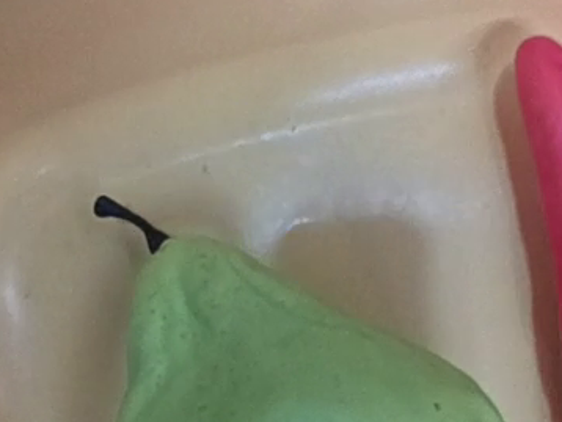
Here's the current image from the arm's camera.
**Measured from the camera, is the spot at (449,112) farther than the spot at (310,397)?
1: No 2: Yes**
2

**Estimate how far from the lens the spot at (481,280) is.
1: 0.35 meters 2: 0.59 meters 3: 0.20 meters 4: 0.12 meters**
4

**Find the distance between the spot at (226,54) and the camera.
1: 0.22 meters 2: 0.11 meters 3: 0.43 meters**
2

**Which sits in front relative to the camera, the spot at (206,256) or the spot at (412,229)?
1: the spot at (412,229) 2: the spot at (206,256)**
2

**How far is the spot at (481,280) to the spot at (449,112)?
1: 0.07 meters 2: 0.04 meters 3: 0.02 meters 4: 0.11 meters**
2

